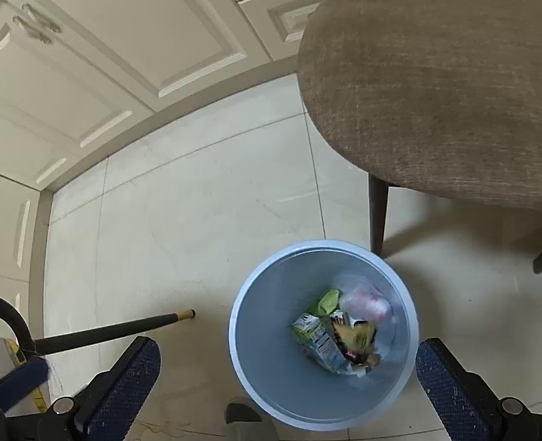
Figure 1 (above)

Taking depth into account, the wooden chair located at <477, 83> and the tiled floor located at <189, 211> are 0.751 m apart.
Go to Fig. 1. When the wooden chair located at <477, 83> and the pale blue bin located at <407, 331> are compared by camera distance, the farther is the pale blue bin.
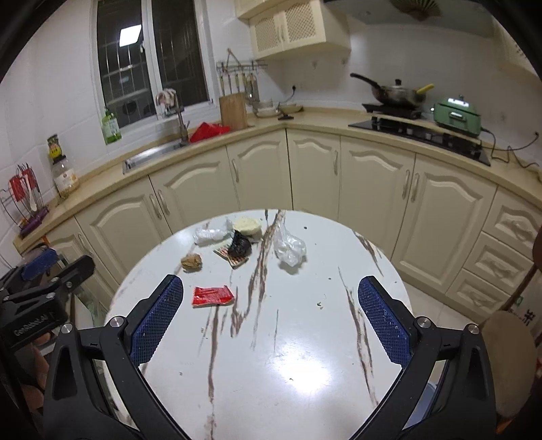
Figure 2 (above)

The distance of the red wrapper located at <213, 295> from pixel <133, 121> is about 1.512 m.
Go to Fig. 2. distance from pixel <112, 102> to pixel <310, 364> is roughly 1.779 m
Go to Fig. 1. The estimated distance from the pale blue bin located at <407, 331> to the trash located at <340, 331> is 0.202 m.
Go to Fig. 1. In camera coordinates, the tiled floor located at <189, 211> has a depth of 0.826 m.
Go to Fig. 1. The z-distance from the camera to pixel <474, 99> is 0.191 m.
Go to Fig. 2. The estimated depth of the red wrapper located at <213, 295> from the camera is 0.327 m.
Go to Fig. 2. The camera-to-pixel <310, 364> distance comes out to 0.222 m.
